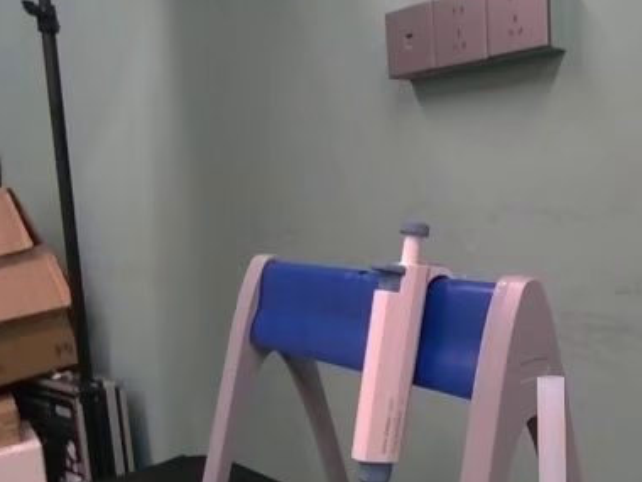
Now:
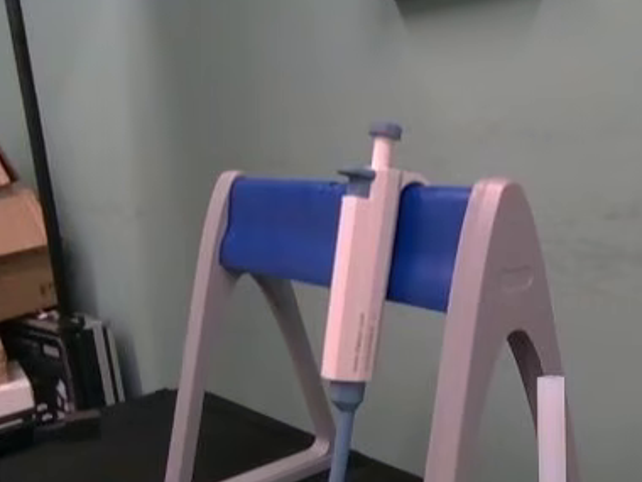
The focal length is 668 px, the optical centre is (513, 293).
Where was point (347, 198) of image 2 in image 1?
[378, 292]
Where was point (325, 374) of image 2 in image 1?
[354, 454]
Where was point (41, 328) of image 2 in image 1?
[54, 389]
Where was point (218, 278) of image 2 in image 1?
[248, 356]
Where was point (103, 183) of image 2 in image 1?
[123, 247]
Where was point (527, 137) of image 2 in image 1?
[538, 214]
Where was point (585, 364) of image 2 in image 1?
[597, 431]
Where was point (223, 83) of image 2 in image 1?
[245, 156]
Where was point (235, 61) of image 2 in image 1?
[257, 136]
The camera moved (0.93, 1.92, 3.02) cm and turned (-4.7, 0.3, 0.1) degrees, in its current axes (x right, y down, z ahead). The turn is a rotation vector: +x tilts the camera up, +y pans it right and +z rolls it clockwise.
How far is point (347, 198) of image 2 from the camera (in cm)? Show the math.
Same point in image 1: (378, 292)
Lens distortion: small
With the camera's turn undone = (378, 292) rotated by (4.7, -0.3, -0.1) degrees = (374, 237)
Shift in y = 237 − 198 = 39 px
Pixels from centre = 237 − 293 = -56 px
Depth = (focal length × move down − pixels from centre × move ahead) ÷ shift = (668 × 1.92 − (-56) × 3.02) ÷ 39 = (1282.56 − (-169.12)) ÷ 39 = 1451.68 ÷ 39 = 37.2 cm
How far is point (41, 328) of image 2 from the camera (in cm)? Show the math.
Same point in image 1: (54, 389)
Lens distortion: too large to triangulate
Estimated depth ≈ 150.7 cm
